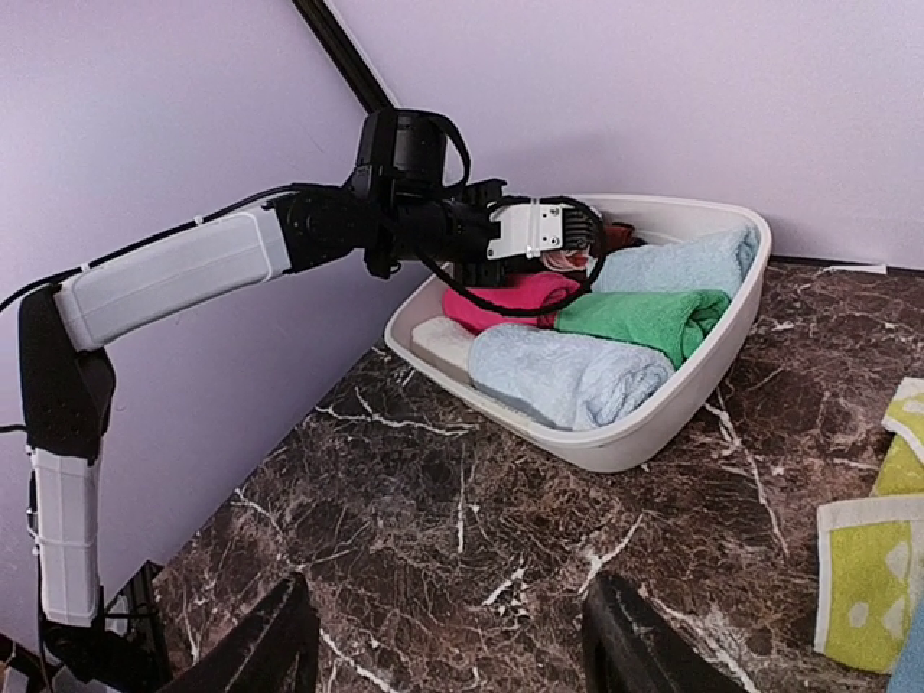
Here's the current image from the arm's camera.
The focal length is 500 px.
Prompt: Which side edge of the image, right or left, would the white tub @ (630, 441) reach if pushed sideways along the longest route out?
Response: left

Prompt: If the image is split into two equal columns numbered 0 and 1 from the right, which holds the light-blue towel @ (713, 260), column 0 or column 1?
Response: column 0

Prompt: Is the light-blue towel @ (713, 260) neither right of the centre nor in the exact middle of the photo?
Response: no

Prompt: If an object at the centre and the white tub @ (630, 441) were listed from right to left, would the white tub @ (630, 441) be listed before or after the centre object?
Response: before

